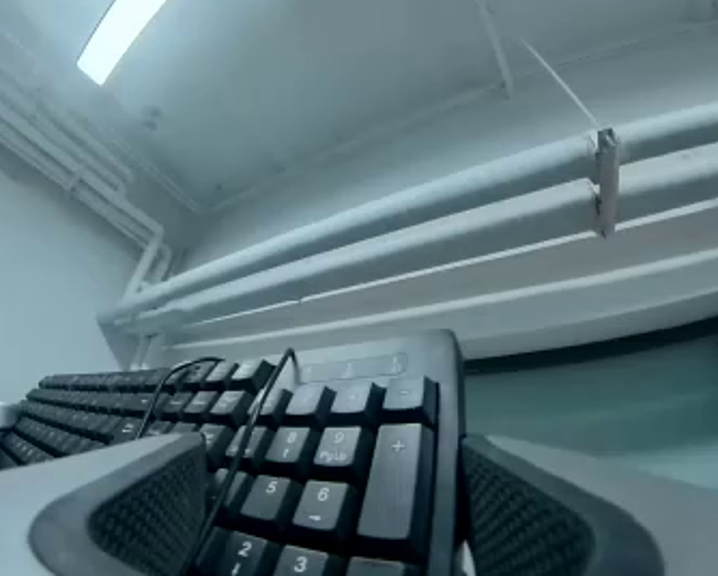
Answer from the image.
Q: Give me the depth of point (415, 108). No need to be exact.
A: 1.83 metres.
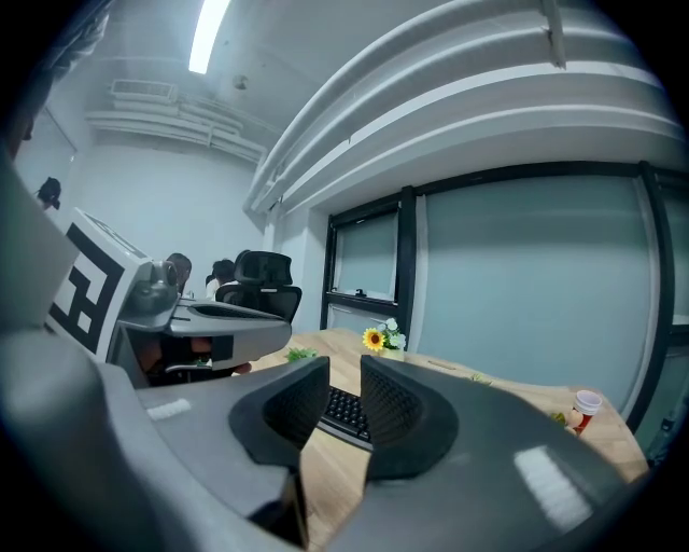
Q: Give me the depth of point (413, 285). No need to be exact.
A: 1.06 metres.
